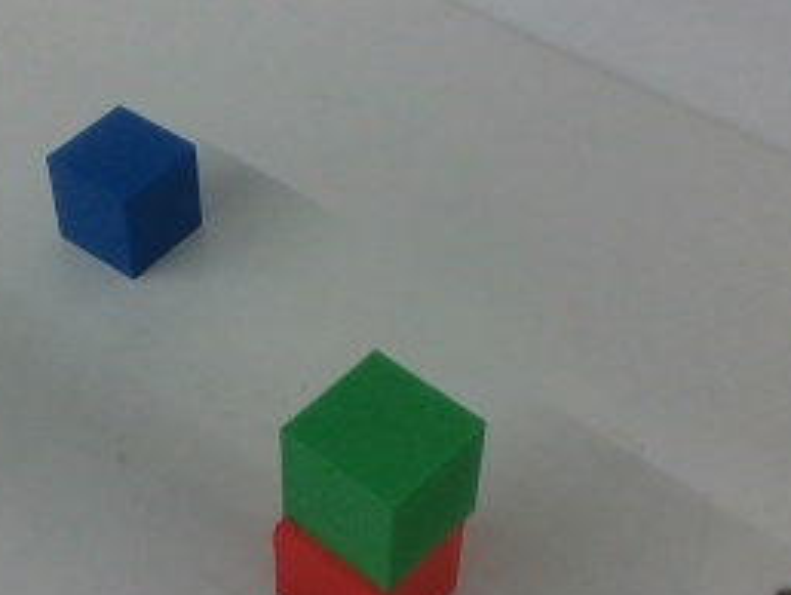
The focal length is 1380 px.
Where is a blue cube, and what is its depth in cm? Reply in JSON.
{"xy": [121, 164], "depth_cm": 63.5}
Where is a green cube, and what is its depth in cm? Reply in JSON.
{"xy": [381, 446], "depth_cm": 45.5}
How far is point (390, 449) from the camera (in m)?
0.454
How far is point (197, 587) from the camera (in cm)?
54.5
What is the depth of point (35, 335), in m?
0.632
